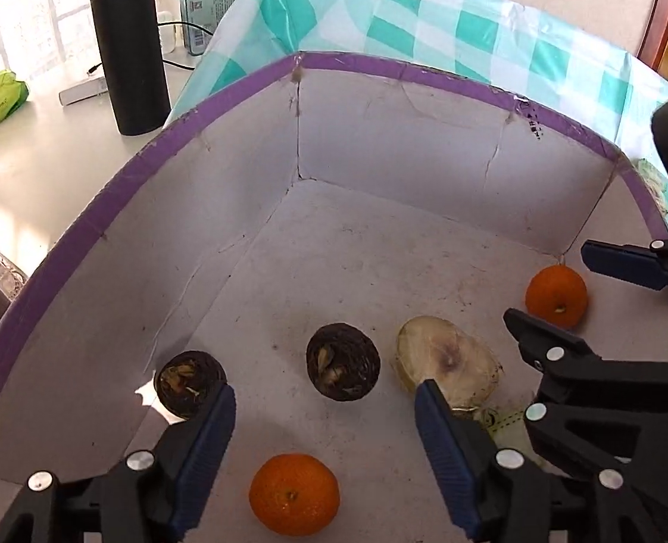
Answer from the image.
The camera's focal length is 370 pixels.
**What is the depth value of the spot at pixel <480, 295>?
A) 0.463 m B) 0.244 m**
B) 0.244 m

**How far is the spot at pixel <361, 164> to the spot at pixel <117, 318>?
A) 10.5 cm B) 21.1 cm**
B) 21.1 cm

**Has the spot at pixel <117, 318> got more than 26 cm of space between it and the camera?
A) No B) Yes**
A) No

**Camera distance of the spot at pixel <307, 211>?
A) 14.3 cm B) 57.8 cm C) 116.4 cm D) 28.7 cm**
D) 28.7 cm

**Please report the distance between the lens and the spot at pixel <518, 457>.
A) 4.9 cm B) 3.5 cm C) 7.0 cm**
C) 7.0 cm

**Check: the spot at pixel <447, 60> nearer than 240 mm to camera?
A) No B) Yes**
A) No

